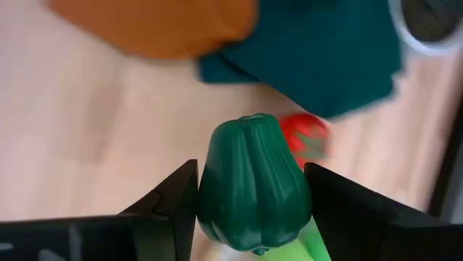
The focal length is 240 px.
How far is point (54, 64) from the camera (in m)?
0.193
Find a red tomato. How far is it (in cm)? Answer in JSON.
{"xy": [306, 131], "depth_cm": 20.5}
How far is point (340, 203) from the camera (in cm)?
8.0
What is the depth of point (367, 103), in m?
0.189
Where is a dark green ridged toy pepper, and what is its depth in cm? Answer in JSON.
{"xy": [255, 210], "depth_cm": 8.6}
